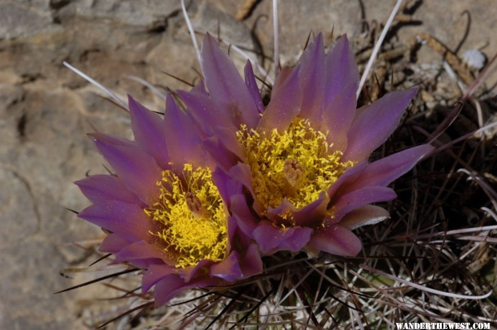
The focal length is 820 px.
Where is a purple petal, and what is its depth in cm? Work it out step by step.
Location: (227, 84)
Endpoints: (204, 38), (251, 127)
Size in pixels = √((251 - 204)² + (127 - 38)²) = 101 px
Actual size ≈ 3.0 cm
Depth = focal length · actual size / size in pixels = 820 · 3.0 / 101 = 24.4 cm
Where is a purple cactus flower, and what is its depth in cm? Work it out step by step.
Location: (300, 148)
Endpoints: (202, 56), (384, 219)
Size in pixels = √((384 - 202)² + (219 - 56)²) = 244 px
Actual size ≈ 7.1 cm
Depth = focal length · actual size / size in pixels = 820 · 7.1 / 244 = 23.9 cm
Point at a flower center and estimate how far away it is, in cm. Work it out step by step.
Location: (291, 163)
Endpoints: (247, 159), (352, 165)
Size in pixels = √((352 - 247)² + (165 - 159)²) = 105 px
Actual size ≈ 3.2 cm
Depth = focal length · actual size / size in pixels = 820 · 3.2 / 105 = 25.0 cm
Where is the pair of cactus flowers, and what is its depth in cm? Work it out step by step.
Location: (247, 172)
Endpoints: (98, 224), (415, 92)
Size in pixels = √((415 - 98)² + (224 - 92)²) = 343 px
Actual size ≈ 10.1 cm
Depth = focal length · actual size / size in pixels = 820 · 10.1 / 343 = 24.1 cm
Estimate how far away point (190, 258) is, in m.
0.25
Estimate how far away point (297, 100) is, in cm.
24.4
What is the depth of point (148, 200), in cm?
24.8
